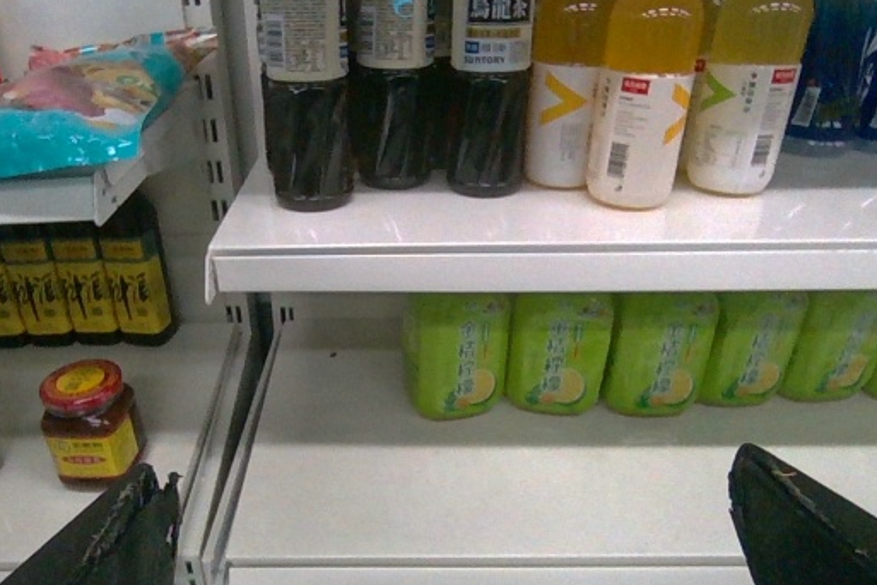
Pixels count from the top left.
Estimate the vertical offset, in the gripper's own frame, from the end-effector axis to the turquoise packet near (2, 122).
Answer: Down: 4.3 cm
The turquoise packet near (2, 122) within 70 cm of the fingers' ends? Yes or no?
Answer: Yes
